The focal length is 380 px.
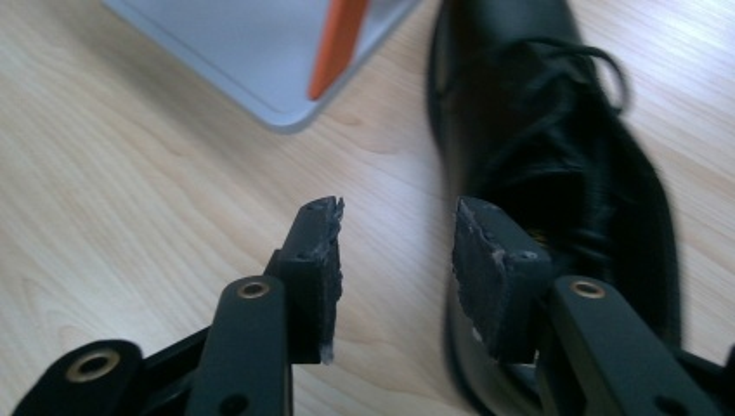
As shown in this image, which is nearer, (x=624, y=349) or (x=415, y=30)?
(x=624, y=349)

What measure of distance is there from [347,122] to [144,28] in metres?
0.178

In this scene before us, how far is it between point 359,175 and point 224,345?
0.193 metres

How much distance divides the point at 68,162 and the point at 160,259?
11.1 cm

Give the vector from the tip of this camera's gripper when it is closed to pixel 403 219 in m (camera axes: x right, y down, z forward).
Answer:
(0.014, 0.001, 0.121)

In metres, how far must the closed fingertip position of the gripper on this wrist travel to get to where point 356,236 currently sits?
0.123

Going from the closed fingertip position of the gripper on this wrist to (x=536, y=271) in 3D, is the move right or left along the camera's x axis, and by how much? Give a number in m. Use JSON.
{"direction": "right", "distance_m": 0.024}

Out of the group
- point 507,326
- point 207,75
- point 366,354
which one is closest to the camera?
point 507,326

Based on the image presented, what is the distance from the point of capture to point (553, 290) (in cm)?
7.1

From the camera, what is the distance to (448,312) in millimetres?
215

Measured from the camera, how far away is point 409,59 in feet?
0.869

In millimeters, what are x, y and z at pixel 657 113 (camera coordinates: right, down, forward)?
(181, -58, 232)

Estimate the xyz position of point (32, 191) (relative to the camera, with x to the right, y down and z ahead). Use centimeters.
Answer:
(-24.1, -1.2, 26.9)

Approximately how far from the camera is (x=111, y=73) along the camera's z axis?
29.1 centimetres

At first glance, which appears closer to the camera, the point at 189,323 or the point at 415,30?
the point at 189,323

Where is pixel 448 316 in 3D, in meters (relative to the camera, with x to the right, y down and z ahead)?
(0.046, 0.062, 0.214)

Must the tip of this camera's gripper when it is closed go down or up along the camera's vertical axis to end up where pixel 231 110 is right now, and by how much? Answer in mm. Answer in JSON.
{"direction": "up", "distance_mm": 76}

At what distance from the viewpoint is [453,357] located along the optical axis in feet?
0.681

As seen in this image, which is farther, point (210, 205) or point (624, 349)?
point (210, 205)

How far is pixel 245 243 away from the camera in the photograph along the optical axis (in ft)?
0.787

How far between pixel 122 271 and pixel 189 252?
4.7cm

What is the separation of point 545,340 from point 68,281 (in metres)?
0.290

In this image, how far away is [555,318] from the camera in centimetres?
6.8

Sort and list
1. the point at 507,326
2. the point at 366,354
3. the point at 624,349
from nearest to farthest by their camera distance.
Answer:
the point at 624,349, the point at 507,326, the point at 366,354

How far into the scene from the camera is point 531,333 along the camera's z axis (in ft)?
0.247

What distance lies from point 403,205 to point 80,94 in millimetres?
264

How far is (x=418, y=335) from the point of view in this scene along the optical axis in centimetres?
21.3
